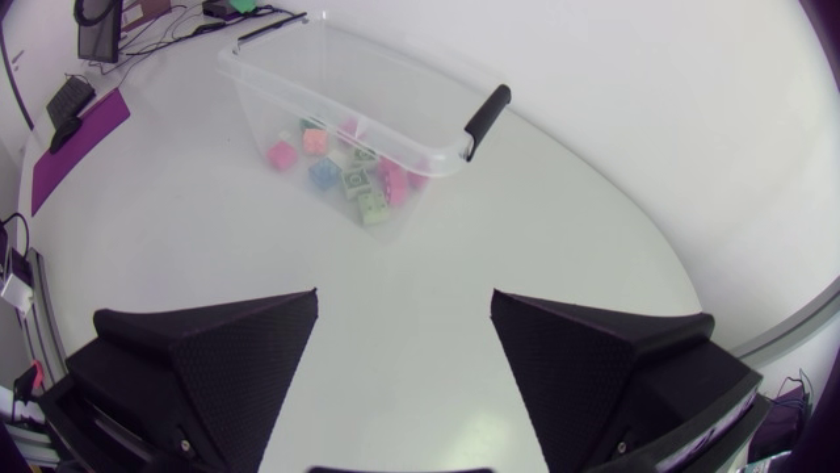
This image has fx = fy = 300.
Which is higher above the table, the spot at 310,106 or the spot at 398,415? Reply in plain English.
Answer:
It's the spot at 310,106.
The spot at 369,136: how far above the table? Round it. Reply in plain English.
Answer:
It's 17cm up.
